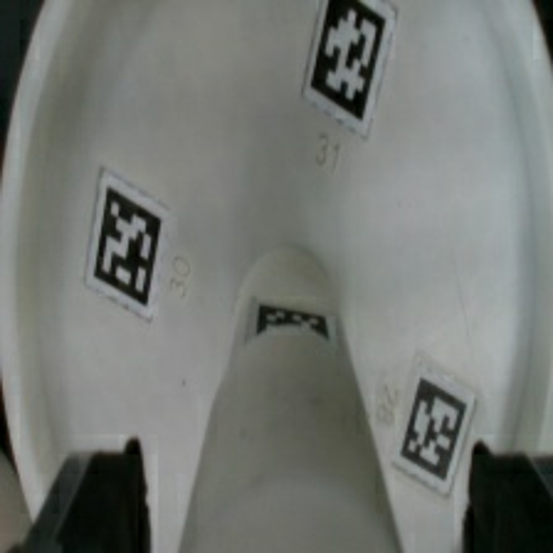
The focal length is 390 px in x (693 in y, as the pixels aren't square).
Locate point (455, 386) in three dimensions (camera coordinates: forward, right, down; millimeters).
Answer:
(156, 70, 26)

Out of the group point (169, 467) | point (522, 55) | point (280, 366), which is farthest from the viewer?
point (169, 467)

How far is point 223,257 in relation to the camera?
14.8 cm

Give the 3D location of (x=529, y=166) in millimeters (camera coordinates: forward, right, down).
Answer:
(138, 88, -21)

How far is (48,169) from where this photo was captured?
5.37 inches

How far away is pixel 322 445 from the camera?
0.228 feet

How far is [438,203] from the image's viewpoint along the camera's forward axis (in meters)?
0.14

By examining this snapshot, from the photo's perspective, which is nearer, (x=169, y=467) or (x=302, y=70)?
(x=302, y=70)

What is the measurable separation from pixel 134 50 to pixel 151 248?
0.131ft

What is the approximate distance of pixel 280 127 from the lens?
141 millimetres

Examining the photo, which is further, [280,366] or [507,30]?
[507,30]

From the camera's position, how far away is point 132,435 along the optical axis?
15.8cm

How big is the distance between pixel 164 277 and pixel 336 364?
0.270 ft

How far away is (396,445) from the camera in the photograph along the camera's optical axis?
159mm

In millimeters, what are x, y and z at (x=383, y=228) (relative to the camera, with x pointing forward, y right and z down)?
(147, 39, -9)

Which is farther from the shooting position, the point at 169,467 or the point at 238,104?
the point at 169,467

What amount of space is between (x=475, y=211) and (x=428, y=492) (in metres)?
0.07

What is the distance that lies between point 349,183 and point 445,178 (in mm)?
35

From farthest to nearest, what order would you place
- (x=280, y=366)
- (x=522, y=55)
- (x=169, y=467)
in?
(x=169, y=467), (x=522, y=55), (x=280, y=366)

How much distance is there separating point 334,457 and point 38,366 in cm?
12.7

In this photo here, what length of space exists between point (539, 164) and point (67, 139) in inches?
6.45

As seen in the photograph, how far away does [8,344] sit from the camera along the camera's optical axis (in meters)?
0.13

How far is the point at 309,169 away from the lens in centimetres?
14.3
